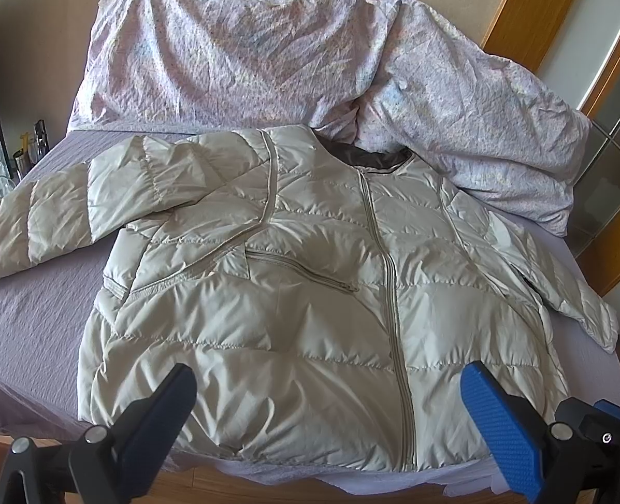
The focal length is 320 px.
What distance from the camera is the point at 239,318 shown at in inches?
9.77

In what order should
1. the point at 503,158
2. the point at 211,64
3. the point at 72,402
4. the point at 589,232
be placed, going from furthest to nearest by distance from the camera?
1. the point at 589,232
2. the point at 503,158
3. the point at 211,64
4. the point at 72,402

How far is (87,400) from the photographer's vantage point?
0.178m

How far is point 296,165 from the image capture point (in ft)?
1.522

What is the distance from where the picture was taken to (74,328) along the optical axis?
24.6cm

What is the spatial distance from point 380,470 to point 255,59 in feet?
1.923

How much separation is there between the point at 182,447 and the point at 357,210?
0.352 metres

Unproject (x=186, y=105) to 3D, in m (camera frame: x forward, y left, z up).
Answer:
(0.493, 0.220, 0.262)

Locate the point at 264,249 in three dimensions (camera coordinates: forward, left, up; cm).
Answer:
(30.3, 4.4, 0.2)

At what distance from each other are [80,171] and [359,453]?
1.595 feet

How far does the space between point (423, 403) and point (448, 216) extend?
341 millimetres

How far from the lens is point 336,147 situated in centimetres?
53.4

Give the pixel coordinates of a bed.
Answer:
[26,313]

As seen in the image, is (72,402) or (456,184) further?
(456,184)

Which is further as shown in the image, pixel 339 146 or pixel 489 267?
pixel 339 146

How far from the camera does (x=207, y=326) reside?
24.4 cm

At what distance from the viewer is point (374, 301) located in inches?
12.79

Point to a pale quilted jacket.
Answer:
[311, 302]

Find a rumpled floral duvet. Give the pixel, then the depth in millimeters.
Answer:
[279,59], 477 millimeters

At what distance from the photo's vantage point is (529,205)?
1.927ft
